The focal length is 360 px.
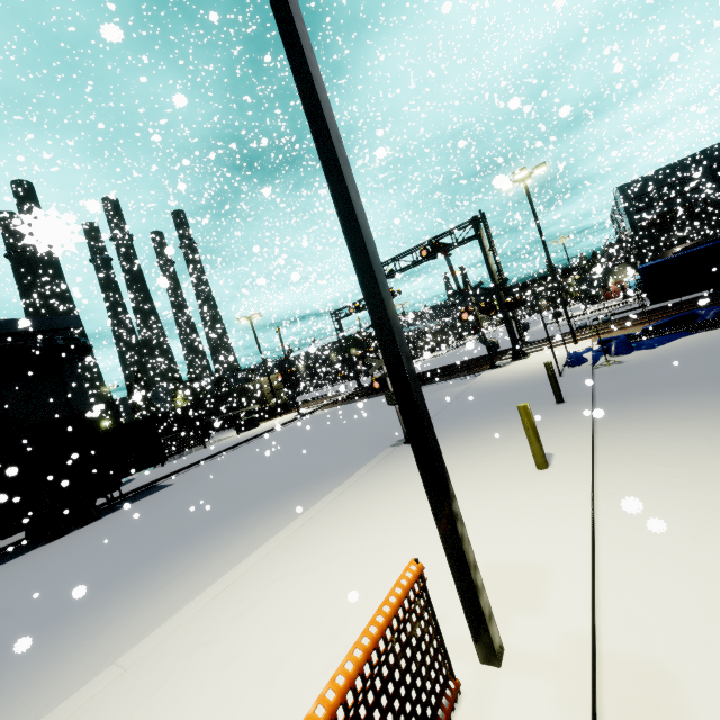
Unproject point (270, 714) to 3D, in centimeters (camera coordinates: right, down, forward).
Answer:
(-80, 316, 320)

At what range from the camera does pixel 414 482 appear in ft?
24.8

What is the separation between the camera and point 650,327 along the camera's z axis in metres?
15.6

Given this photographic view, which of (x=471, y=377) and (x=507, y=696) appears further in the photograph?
(x=471, y=377)

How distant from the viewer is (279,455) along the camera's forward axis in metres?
16.8

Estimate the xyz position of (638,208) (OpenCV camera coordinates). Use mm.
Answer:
(38164, -20740, 49344)

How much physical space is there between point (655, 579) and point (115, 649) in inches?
284

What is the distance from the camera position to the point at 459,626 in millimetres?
3506

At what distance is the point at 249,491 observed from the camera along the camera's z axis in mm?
12125

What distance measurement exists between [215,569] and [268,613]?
118 inches

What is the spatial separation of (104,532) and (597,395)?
16.7 meters

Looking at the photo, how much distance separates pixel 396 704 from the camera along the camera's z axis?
9.59 feet

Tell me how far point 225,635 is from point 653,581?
15.8 feet

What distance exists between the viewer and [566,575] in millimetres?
3725

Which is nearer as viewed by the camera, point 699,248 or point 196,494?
point 196,494

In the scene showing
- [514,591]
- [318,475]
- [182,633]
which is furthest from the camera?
[318,475]

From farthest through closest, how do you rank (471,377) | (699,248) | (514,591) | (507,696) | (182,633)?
(471,377), (699,248), (182,633), (514,591), (507,696)

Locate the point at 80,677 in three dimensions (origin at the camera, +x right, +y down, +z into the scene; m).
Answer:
(-3.91, 4.45, 5.04)

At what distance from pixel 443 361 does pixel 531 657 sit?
3995 centimetres

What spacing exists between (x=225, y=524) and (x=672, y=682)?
9211 mm

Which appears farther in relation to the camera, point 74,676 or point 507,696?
point 74,676

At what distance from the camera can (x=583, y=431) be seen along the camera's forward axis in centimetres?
740

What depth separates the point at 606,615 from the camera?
10.8 ft
